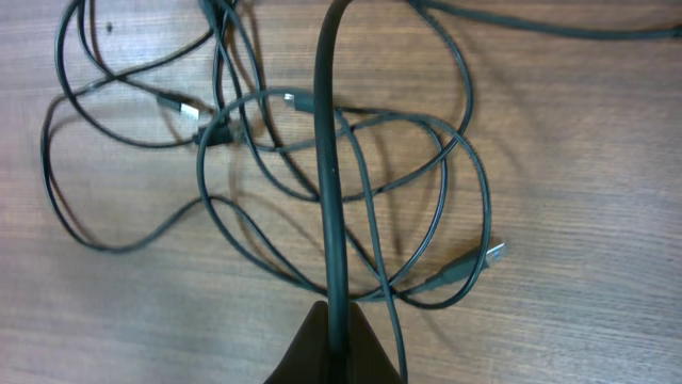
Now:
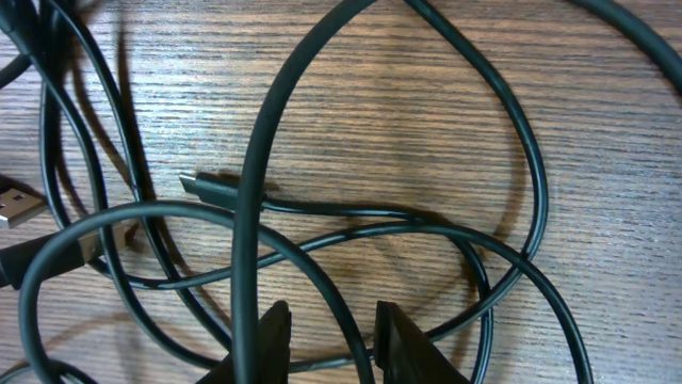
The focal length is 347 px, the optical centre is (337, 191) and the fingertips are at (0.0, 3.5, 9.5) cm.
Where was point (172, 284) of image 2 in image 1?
[278, 148]
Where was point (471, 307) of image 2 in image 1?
[434, 157]
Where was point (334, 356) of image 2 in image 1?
[361, 193]
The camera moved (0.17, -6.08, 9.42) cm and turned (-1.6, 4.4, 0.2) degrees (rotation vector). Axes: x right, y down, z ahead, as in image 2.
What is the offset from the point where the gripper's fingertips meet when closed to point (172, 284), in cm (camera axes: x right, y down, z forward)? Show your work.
Same point in image 1: (278, 148)
Lens distortion: small
With the camera's turn undone = (278, 148) rotated by (1.6, -4.4, -0.2) degrees = (250, 138)
Parallax in y = 138 − 284 = -146 px
Pixels from centre = 138 − 191 = -53 px
Depth = (focal length × move down − pixels from centre × move ahead) ÷ parallax = (347 × (-6.08) − (-53) × 9.42) ÷ (-146) = (-2109.76 − (-499.26)) ÷ (-146) = -1610.5 ÷ (-146) = 11.0 cm
Right of the camera = (x − centre x) × depth ÷ focal length = (172 − 337) × 11.0 ÷ 347 = -5.2 cm
Down from the camera = (y − centre y) × depth ÷ focal length = (284 − 191) × 11.0 ÷ 347 = 2.9 cm
Offset = (right, down, depth) − fingertips = (-5.2, 2.9, 11.0) − (0.0, 3.5, 9.5) = (-5.2, -0.6, 1.5) cm
Would closing now pinch that exact spot? no
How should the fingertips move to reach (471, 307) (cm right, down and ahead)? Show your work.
Same point in image 1: (434, 157)
Lens distortion: small
With the camera's turn undone = (434, 157) rotated by (1.6, -4.4, -0.2) degrees = (406, 148)
Parallax in y = 148 − 307 = -159 px
Pixels from centre = 148 − 191 = -43 px
Depth = (focal length × move down − pixels from centre × move ahead) ÷ parallax = (347 × (-6.08) − (-43) × 9.42) ÷ (-159) = (-2109.76 − (-405.06)) ÷ (-159) = -1704.7 ÷ (-159) = 10.7 cm
Right of the camera = (x − centre x) × depth ÷ focal length = (471 − 337) × 10.7 ÷ 347 = 4.1 cm
Down from the camera = (y − centre y) × depth ÷ focal length = (307 − 191) × 10.7 ÷ 347 = 3.6 cm
Offset = (right, down, depth) − fingertips = (4.1, 3.6, 10.7) − (0.0, 3.5, 9.5) = (4.1, 0.1, 1.2) cm
Would closing now pinch that exact spot? maybe
